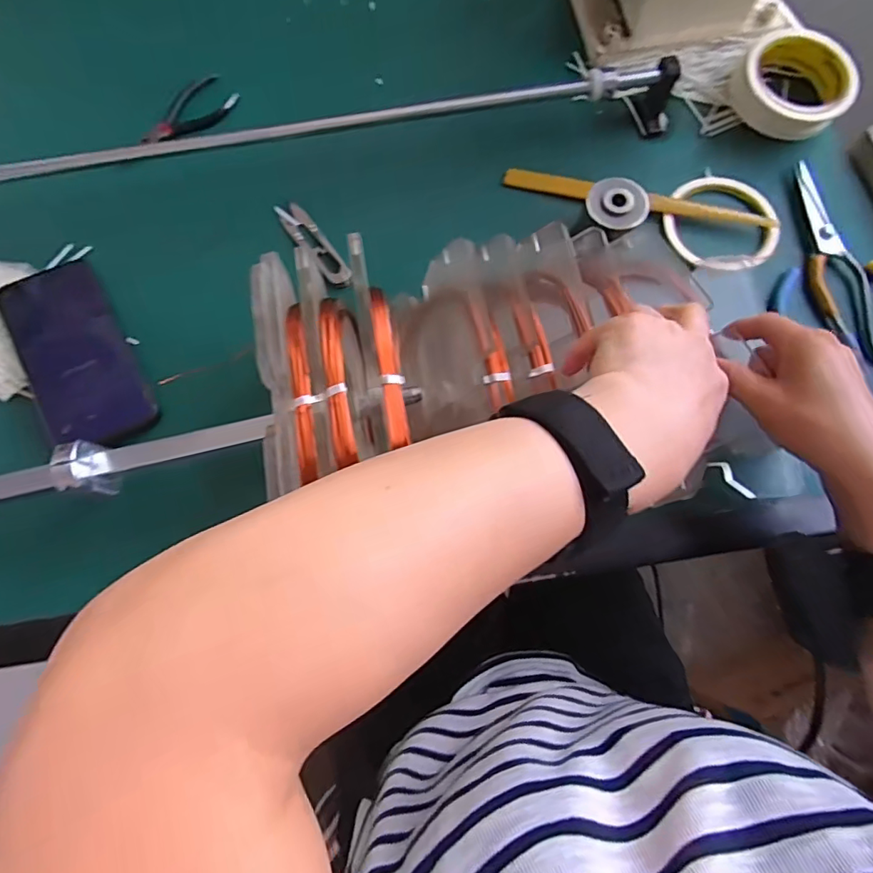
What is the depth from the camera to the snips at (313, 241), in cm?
44.5
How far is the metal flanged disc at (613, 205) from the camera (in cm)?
39.9
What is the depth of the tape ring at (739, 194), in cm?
42.8
